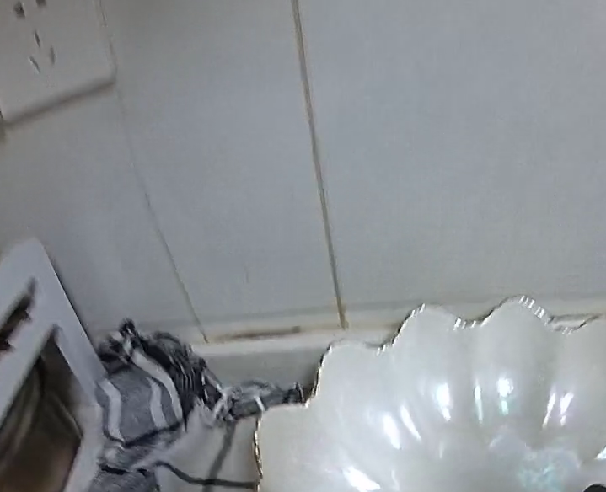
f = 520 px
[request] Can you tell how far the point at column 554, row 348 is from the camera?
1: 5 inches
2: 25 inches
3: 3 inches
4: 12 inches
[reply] 4
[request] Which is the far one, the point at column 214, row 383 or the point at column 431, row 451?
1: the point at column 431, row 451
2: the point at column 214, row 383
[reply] 2
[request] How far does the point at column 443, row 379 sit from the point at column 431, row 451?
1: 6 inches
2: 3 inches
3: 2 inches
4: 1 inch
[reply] 3
